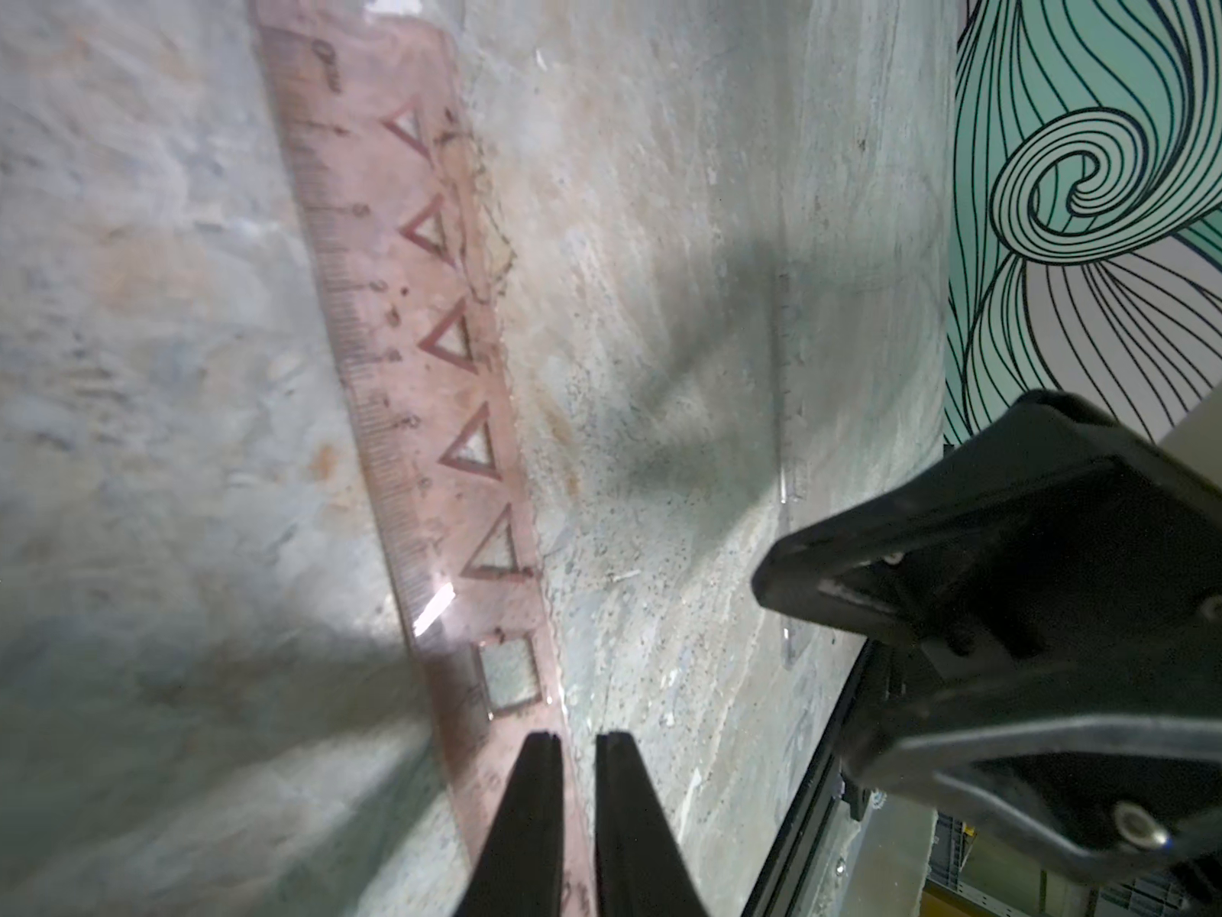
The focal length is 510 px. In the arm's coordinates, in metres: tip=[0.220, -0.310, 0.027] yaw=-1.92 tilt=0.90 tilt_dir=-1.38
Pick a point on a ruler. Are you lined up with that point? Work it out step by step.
Ruler: pixel (362, 78)
Going straight down, the gripper lands at: (507, 717)
Offset right in the picture: about -0.031 m
Offset up in the picture: about 0.106 m
Picture right, in the arm's axes = (cos(yaw), sin(yaw)) = (cos(-1.92), sin(-1.92)) = (-0.342, -0.940)
Picture up, in the arm's axes = (-sin(yaw), cos(yaw)) = (0.940, -0.342)
Move = offset right * picture right + offset up * picture up = -0.031 * (-0.342, -0.940) + 0.106 * (0.940, -0.342) = (0.110, -0.007) m
Target = tip + move = (0.220, -0.310) + (0.110, -0.007) = (0.330, -0.317) m
Length of the move = sqrt(0.110^2 + (-0.007)^2) = 0.110 m
Lined up (within 0.02 m)? 0.110 >= 0.02, so no
